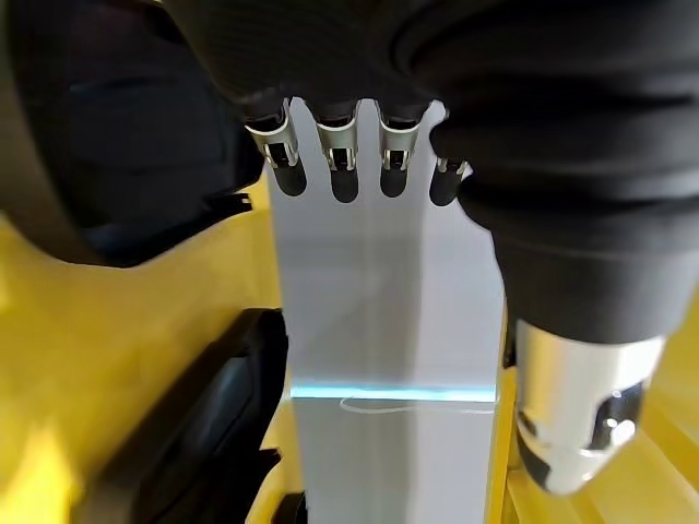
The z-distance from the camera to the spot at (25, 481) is 6.5 inches.
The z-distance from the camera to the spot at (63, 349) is 7.2 inches.
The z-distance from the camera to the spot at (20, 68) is 5.2 inches.
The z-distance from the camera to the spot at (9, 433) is 6.2 inches.
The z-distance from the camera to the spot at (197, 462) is 10.8 inches.
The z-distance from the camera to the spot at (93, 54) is 6.4 inches.
